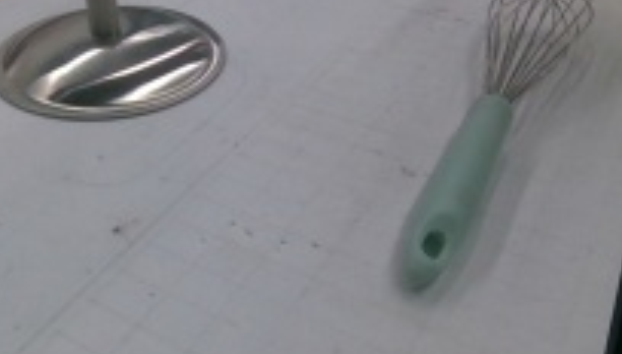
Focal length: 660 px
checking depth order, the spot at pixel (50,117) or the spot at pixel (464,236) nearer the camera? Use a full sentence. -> For the spot at pixel (50,117) versus the spot at pixel (464,236), closer to the camera is the spot at pixel (464,236).
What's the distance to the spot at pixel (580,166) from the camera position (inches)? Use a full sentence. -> The range from the camera to the spot at pixel (580,166) is 14.2 in.
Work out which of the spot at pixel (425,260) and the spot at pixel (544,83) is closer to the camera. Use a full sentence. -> Comparing how far the spot at pixel (425,260) and the spot at pixel (544,83) are from the camera, the nearer is the spot at pixel (425,260).
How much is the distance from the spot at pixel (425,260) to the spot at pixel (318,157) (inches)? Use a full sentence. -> Measured point to point, the spot at pixel (425,260) and the spot at pixel (318,157) are 3.7 in apart.
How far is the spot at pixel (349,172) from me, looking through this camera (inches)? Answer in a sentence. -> The distance from the camera to the spot at pixel (349,172) comes out to 13.4 in.
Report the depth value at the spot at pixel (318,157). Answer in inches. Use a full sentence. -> The distance from the camera to the spot at pixel (318,157) is 13.7 in.
